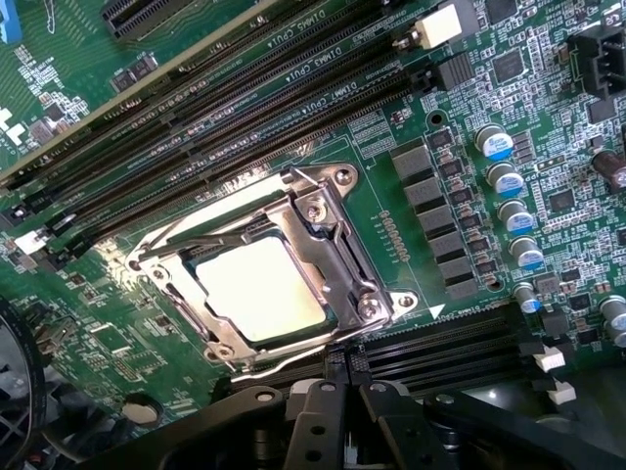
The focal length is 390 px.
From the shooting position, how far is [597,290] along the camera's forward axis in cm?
13.4

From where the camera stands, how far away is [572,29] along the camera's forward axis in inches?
3.79

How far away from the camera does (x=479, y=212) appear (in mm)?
125

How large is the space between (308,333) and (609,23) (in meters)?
0.133

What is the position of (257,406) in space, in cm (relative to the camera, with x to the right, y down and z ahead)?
(-1.4, 4.2, 9.5)

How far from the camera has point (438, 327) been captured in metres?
0.152

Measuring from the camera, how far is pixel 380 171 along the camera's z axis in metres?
0.122

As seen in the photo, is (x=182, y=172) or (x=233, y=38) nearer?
(x=233, y=38)

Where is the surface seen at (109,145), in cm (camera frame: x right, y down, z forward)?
(-6.8, -3.1, 12.8)

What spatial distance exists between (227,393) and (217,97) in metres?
0.137

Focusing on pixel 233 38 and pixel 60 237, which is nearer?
pixel 233 38

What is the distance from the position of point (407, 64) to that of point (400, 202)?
0.139ft

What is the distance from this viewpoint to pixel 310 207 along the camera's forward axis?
0.414ft

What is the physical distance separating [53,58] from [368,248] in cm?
11.8

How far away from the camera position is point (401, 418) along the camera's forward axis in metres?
0.087

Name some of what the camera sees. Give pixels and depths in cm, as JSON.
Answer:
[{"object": "socket", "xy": [337, 230], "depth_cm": 13.0}, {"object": "cpu", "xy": [261, 290], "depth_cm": 14.5}]

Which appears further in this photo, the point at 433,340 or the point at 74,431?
the point at 74,431

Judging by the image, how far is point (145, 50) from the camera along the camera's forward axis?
11.2cm
